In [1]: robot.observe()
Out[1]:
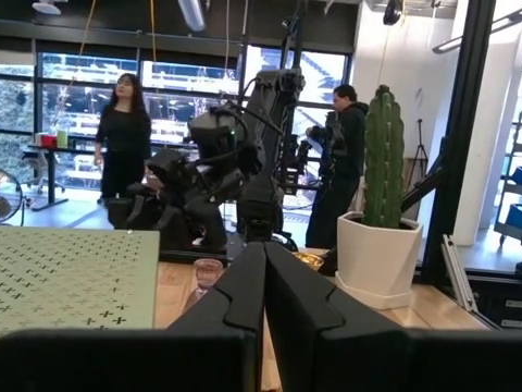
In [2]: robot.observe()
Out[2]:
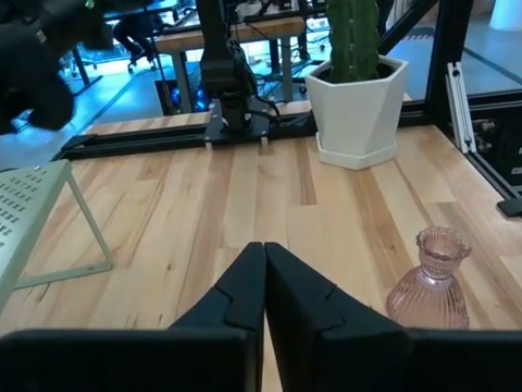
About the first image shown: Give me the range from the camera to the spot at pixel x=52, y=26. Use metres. 4.19
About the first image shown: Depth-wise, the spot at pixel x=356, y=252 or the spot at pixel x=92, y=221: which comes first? spot at pixel x=356, y=252
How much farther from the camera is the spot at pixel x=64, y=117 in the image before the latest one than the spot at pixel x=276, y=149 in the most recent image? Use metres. 3.75
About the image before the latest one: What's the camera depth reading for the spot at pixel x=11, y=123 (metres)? 4.35
